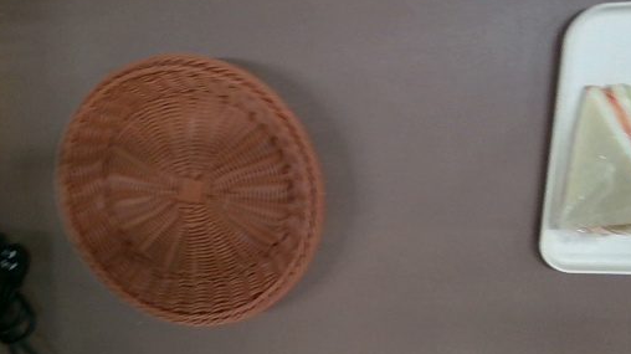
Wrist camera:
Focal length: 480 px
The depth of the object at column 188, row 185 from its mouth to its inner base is 4.4 cm.
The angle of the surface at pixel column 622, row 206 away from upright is 43 degrees.
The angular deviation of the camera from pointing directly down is 12 degrees.
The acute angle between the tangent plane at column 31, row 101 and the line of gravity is 90 degrees.
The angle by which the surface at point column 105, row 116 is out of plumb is 38 degrees.
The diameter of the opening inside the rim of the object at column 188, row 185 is 27.3 cm.
